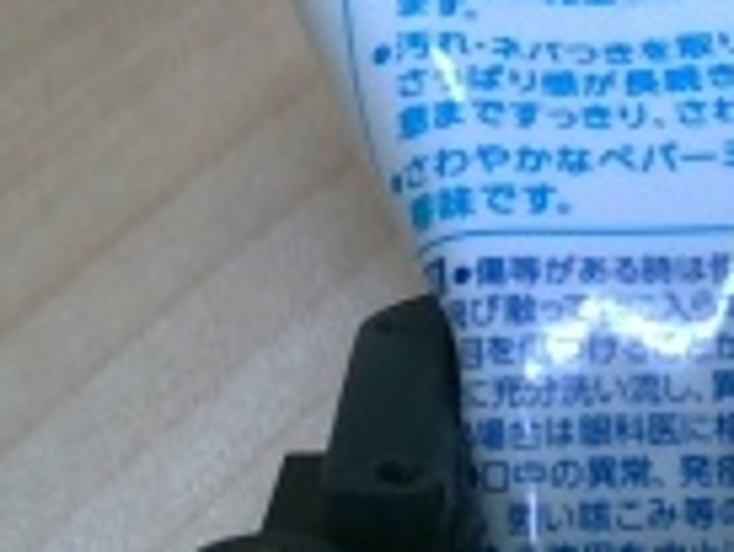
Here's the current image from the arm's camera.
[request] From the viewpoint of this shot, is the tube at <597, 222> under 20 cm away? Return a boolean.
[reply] True
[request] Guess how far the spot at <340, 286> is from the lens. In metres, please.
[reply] 0.140 m.
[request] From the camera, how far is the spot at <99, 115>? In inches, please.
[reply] 5.7 in.
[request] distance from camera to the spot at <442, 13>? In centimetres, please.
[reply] 8.6 cm.
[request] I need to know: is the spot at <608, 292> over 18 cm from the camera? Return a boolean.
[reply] False
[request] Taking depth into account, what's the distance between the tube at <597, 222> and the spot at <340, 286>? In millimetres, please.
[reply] 61 mm.
